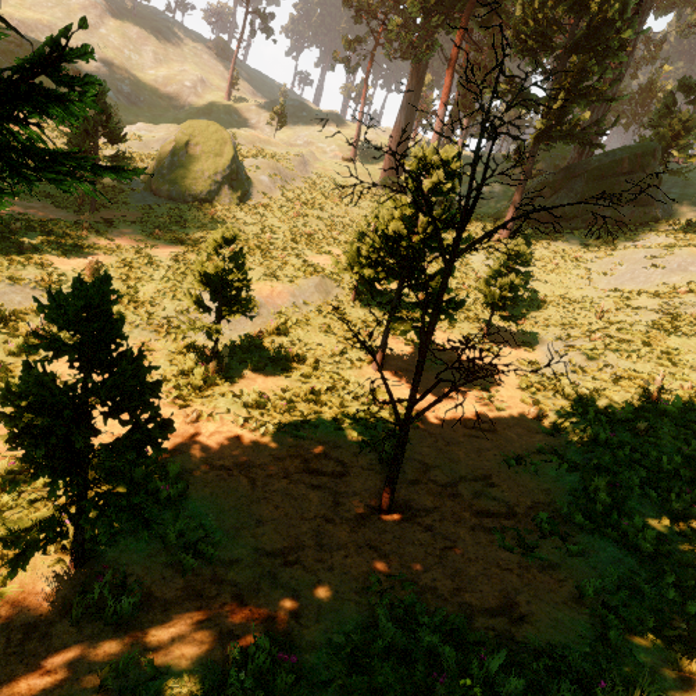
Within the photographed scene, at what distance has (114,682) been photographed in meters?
4.43

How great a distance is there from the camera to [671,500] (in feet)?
26.1

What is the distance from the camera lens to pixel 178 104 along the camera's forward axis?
55632 mm

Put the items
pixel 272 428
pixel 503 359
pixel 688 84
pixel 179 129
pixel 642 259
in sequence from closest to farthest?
pixel 272 428, pixel 503 359, pixel 642 259, pixel 179 129, pixel 688 84

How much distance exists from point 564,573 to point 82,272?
15353 millimetres

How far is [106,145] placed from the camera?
30653 mm

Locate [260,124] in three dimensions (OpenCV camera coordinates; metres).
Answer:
(-10.93, -27.97, 54.09)

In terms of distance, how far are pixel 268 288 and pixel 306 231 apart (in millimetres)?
9997

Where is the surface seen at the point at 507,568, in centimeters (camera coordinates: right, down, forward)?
(235, 323, 671)

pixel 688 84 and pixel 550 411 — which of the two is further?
pixel 688 84

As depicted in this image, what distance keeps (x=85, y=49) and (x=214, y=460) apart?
20.8 feet

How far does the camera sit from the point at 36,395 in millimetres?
4421

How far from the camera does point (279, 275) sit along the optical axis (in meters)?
17.0

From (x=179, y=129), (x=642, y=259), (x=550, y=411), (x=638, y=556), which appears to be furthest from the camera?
(x=179, y=129)

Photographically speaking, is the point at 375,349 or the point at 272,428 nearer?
the point at 272,428

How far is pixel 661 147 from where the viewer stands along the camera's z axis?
31.4m

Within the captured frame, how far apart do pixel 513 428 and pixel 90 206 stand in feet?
75.6

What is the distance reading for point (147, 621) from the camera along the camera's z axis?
5.12 m

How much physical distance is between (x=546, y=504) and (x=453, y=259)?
16.7 ft

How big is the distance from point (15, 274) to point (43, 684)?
12464 mm

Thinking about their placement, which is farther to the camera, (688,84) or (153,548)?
(688,84)

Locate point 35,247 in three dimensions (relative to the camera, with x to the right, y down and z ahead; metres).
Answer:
(-10.80, -3.49, 15.12)

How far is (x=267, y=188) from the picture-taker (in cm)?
2881
